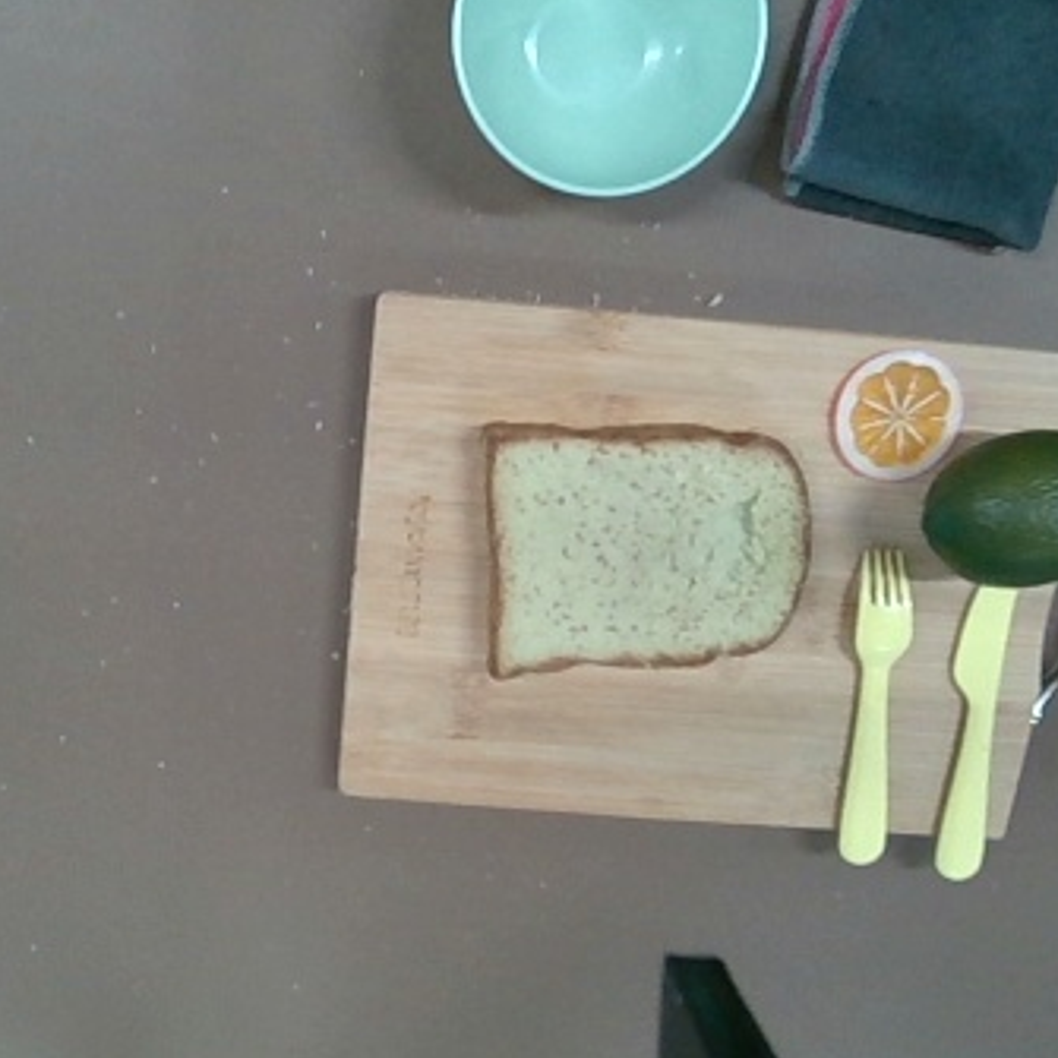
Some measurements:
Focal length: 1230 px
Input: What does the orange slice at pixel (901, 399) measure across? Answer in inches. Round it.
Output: approximately 2 inches
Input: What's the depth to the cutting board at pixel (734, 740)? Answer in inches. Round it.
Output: approximately 23 inches
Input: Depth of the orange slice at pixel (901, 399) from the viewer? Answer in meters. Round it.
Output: approximately 0.53 meters
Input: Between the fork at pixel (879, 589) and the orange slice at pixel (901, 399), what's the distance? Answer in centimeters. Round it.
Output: approximately 9 centimeters
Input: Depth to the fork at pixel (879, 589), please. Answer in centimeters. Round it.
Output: approximately 55 centimeters
